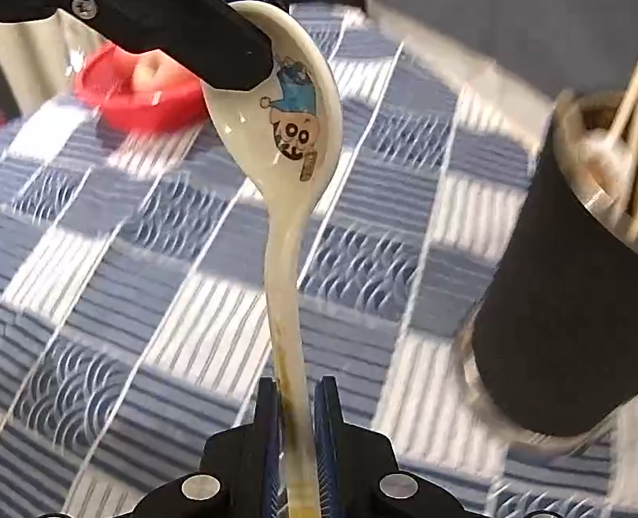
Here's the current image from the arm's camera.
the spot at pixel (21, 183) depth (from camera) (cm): 39
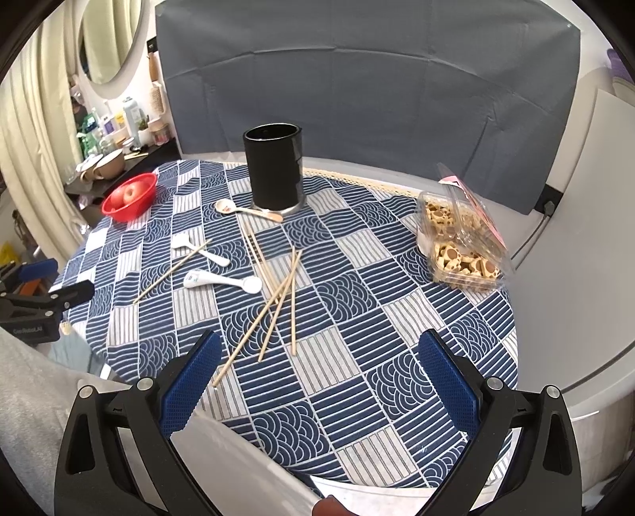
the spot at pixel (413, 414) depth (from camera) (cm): 24
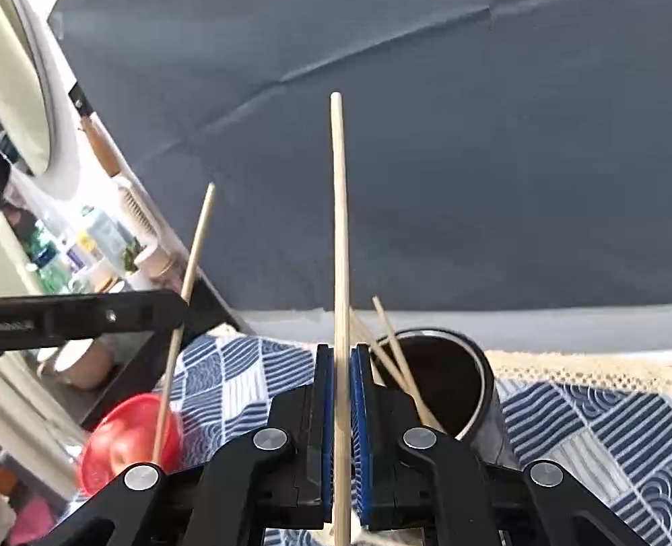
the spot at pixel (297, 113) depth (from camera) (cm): 38
